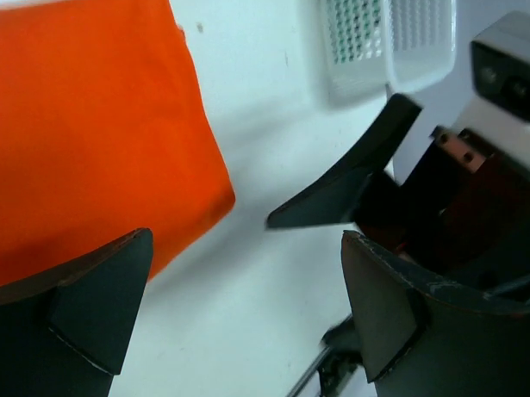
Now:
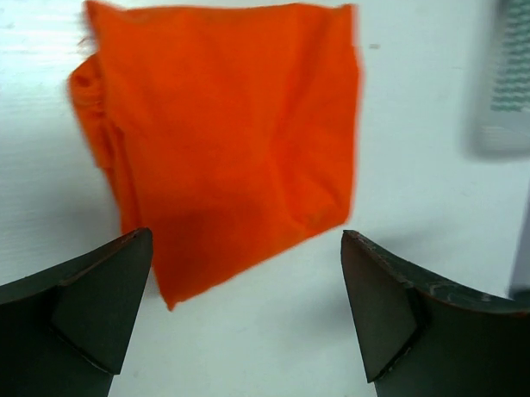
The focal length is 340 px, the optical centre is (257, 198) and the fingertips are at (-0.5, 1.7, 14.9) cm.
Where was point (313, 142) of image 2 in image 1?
[171, 134]
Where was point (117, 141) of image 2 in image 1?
out of view
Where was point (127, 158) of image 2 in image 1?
out of view
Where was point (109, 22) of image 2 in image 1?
out of view
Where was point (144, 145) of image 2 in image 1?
out of view
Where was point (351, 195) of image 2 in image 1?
[229, 176]
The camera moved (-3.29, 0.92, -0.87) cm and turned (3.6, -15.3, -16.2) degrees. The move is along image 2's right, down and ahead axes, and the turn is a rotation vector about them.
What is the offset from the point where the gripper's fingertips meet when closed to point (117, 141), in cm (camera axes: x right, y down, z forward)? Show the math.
Same point in image 1: out of view, so can't triangulate
Estimated depth ≈ 22.8 cm
Right of the camera = (x − centre x) × depth / focal length = (117 − 257) × 22.8 / 340 = -9.4 cm
Down from the camera = (y − centre y) × depth / focal length = (141 − 198) × 22.8 / 340 = -3.8 cm
Offset = (right, down, depth) − fingertips = (-9.4, -3.8, 22.8) − (-0.5, 1.7, 14.9) = (-8.9, -5.5, 7.9) cm
Between the fingers? no
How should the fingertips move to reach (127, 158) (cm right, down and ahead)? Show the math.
Same point in image 1: out of view, so can't triangulate
Estimated depth ≈ 23.1 cm
Right of the camera = (x − centre x) × depth / focal length = (127 − 257) × 23.1 / 340 = -8.8 cm
Down from the camera = (y − centre y) × depth / focal length = (158 − 198) × 23.1 / 340 = -2.7 cm
Offset = (right, down, depth) − fingertips = (-8.8, -2.7, 23.1) − (-0.5, 1.7, 14.9) = (-8.3, -4.4, 8.2) cm
Between the fingers? no
